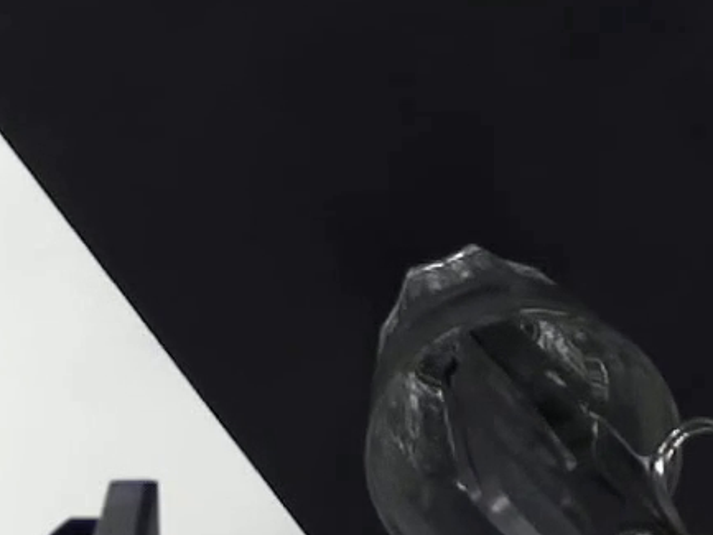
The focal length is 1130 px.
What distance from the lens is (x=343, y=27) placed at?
38.6 centimetres

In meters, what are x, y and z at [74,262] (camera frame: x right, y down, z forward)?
(-0.100, -0.002, 0.392)

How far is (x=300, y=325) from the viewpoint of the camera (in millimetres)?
403

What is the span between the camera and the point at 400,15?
1.271 feet

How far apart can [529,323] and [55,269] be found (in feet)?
0.568

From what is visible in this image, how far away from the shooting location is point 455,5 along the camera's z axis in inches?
15.29

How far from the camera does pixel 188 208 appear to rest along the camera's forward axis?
392mm

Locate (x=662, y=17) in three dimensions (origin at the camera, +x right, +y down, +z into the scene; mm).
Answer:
(100, -81, 396)

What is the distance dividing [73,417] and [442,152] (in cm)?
16.2

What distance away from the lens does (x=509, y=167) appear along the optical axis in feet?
1.313

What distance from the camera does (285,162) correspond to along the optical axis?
39.2cm

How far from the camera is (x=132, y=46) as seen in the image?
38.0 cm

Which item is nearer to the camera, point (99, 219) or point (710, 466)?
point (99, 219)

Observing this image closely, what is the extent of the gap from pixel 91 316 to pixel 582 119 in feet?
0.599

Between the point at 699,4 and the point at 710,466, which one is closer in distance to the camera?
the point at 699,4

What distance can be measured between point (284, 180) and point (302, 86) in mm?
32

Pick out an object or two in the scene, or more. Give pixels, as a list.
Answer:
- clear glass cup (414, 486)
- scissors (680, 527)
